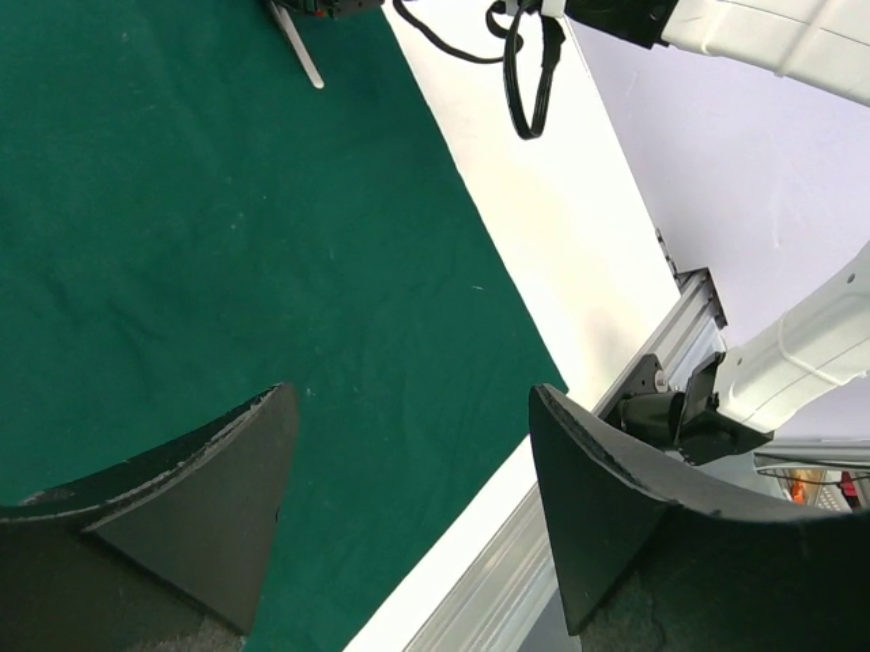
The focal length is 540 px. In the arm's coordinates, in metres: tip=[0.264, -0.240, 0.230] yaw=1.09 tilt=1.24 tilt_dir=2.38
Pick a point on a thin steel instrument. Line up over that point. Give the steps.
Thin steel instrument: at (298, 49)
Spot straight below the gripper: (196, 428)
Error right in the picture ~ 0.034 m
Error up in the picture ~ 0.274 m
Picture right, in the arm's axes = (cos(yaw), sin(yaw)) = (cos(1.09), sin(1.09)) = (0.462, 0.887)
Picture up, in the arm's axes = (-sin(yaw), cos(yaw)) = (-0.887, 0.462)
Move = error right * picture right + error up * picture up = 0.034 * (0.462, 0.887) + 0.274 * (-0.887, 0.462) = (-0.227, 0.157) m
New position = tip + move = (0.264, -0.240) + (-0.227, 0.157) = (0.037, -0.083) m
Distance to move = sqrt((-0.227)**2 + 0.157**2) = 0.276 m
Lined up before the move (within 0.02 m)? 0.276 >= 0.02, so no
